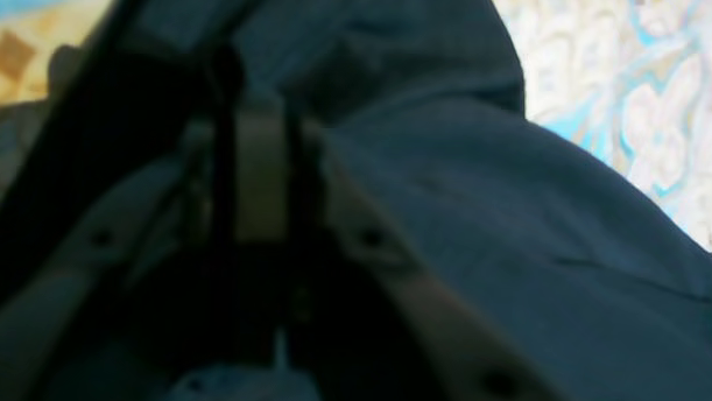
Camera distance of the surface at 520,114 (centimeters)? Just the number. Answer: 21.2
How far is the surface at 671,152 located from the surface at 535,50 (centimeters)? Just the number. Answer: 14.0
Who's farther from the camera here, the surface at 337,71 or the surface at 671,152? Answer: surface at 671,152
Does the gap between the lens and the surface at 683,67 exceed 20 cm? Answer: Yes
